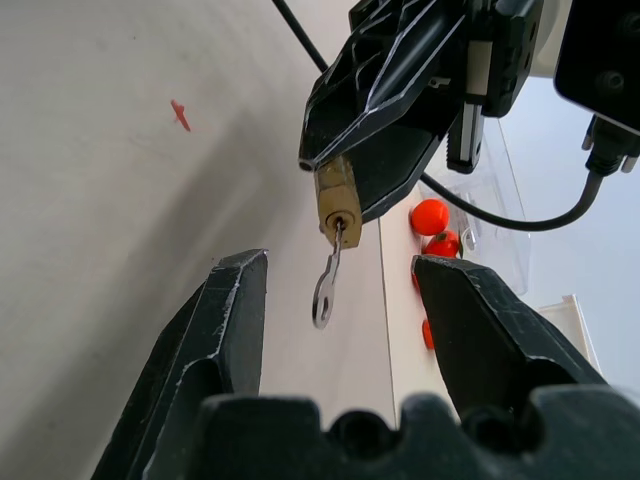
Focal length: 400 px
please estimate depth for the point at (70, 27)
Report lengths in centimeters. Its depth is about 15.4cm.
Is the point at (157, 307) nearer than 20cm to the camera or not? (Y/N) Y
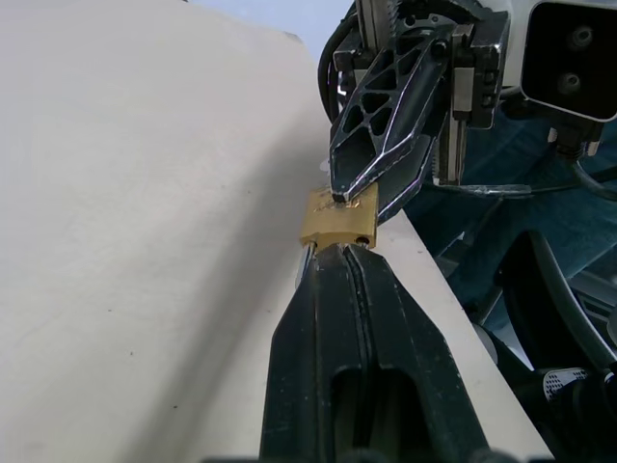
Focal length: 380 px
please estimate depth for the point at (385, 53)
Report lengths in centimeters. Its depth is about 13.4cm.
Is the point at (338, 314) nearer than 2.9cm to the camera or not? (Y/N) N
